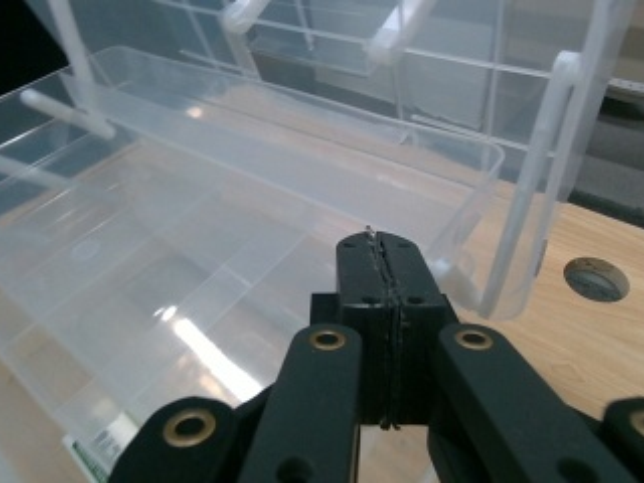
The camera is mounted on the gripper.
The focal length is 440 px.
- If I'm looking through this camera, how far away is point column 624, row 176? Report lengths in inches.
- 52.6 inches
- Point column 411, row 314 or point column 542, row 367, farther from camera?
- point column 542, row 367
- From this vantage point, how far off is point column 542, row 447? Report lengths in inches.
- 2.0 inches
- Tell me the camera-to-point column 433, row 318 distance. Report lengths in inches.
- 3.2 inches
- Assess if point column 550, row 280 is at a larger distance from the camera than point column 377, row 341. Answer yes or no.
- yes
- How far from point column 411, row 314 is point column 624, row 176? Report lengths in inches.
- 62.2 inches
